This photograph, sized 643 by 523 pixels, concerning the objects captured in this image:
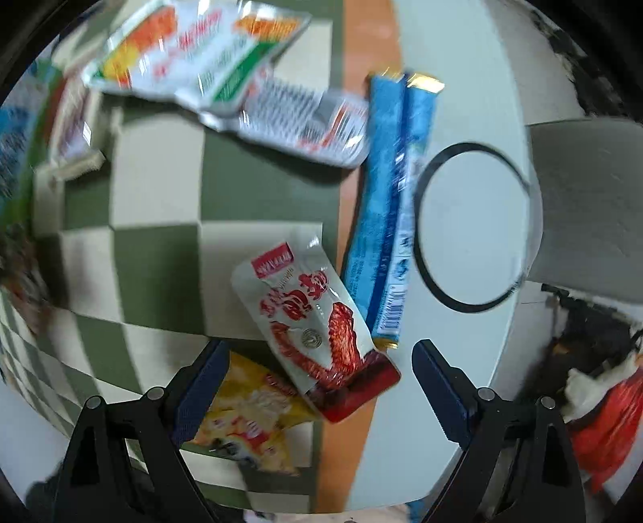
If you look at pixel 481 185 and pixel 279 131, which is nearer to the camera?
pixel 279 131

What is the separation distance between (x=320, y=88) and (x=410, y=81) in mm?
53

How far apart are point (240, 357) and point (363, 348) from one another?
0.077 m

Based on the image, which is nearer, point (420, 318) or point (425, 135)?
point (425, 135)

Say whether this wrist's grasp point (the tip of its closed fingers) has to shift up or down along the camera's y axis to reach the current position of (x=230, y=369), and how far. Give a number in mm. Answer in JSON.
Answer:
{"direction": "down", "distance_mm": 24}

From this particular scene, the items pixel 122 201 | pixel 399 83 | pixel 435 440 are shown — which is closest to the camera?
pixel 399 83

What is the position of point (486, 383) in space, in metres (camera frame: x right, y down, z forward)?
(0.153, 0.101, 0.172)

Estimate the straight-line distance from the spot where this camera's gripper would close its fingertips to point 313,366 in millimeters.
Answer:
17

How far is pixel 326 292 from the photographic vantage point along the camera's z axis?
0.130 m

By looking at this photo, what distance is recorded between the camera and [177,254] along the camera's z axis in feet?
0.441

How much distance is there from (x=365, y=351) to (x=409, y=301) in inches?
1.72

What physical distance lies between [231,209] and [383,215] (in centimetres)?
8.2

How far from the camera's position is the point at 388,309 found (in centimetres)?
13.0

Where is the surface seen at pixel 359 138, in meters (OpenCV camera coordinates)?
(0.021, -0.069, 0.113)

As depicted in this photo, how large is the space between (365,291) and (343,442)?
141 millimetres

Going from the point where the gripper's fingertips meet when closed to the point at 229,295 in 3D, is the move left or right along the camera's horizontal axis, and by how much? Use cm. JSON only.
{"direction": "left", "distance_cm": 5.5}

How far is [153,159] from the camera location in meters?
0.119

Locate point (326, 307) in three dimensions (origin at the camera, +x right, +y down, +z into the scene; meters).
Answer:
(0.004, 0.018, 0.130)

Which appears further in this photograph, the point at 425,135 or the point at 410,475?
the point at 410,475

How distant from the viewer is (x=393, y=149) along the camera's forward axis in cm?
11.0

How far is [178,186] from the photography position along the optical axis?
0.410 feet

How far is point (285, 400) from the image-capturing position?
14.1cm

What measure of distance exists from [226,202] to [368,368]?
0.411 ft

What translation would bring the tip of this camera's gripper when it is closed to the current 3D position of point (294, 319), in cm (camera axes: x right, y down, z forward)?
(-1.4, -1.2, 0.3)

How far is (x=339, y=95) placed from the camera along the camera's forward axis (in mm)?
108

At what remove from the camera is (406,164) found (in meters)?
0.110

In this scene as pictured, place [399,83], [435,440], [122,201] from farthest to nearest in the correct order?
[435,440], [122,201], [399,83]
